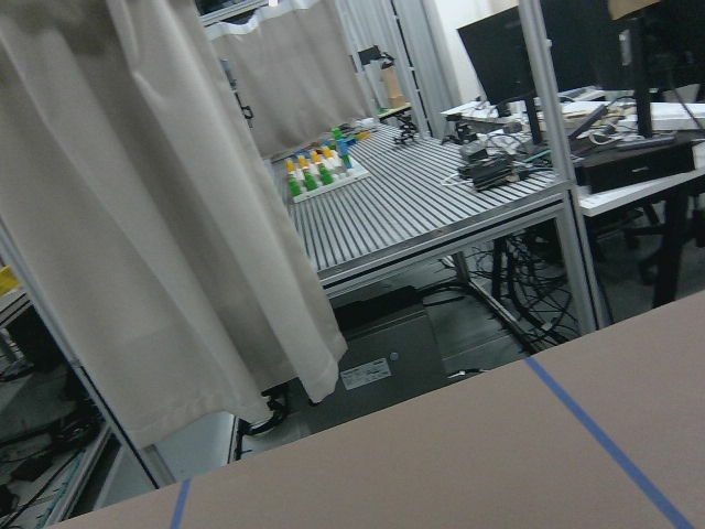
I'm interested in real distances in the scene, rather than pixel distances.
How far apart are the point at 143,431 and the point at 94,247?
309 millimetres

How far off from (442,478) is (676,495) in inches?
6.94

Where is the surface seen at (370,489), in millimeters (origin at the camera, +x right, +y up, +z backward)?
(16, -203, -465)

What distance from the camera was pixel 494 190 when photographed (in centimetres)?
117.4

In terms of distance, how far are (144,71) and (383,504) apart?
2.058 ft

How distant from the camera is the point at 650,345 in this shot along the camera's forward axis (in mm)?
523

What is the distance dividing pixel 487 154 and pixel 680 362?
0.996 metres

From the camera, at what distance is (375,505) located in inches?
17.52

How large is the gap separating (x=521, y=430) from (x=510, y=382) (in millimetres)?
69

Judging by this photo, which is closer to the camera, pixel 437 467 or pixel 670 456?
pixel 670 456

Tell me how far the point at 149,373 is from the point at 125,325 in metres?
0.087

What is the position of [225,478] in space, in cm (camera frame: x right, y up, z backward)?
(-13.5, -22.6, -54.3)

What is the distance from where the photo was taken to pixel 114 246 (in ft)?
2.592

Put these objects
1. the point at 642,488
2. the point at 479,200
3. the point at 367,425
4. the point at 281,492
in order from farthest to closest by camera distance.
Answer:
the point at 479,200 → the point at 367,425 → the point at 281,492 → the point at 642,488

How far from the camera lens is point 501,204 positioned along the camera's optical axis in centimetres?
106.5

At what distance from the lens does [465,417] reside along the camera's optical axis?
510 millimetres

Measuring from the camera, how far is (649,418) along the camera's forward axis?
1.423 feet

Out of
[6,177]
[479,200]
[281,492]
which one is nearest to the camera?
[281,492]

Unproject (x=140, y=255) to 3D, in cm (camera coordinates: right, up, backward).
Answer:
(-33.2, 1.8, -80.1)

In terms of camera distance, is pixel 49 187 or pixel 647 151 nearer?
pixel 49 187

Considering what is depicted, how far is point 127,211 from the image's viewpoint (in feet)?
2.423

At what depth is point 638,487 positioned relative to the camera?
373 mm

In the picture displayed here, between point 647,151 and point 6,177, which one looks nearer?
point 6,177
